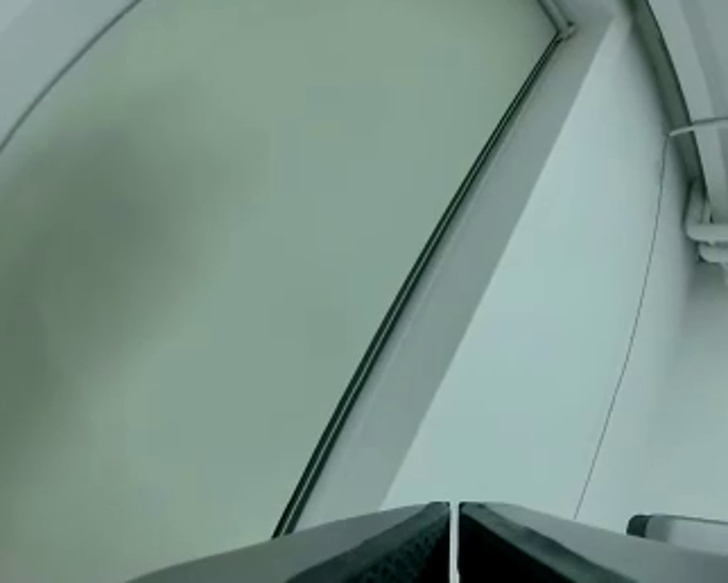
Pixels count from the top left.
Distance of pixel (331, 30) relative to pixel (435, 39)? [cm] roughly 28.8 cm
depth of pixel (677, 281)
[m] roughly 1.230 m
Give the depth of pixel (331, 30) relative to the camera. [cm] roughly 66.9 cm
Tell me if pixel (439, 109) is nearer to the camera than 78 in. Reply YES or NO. YES
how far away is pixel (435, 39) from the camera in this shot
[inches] roughly 31.0 in
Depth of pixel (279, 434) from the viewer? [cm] roughly 65.7 cm
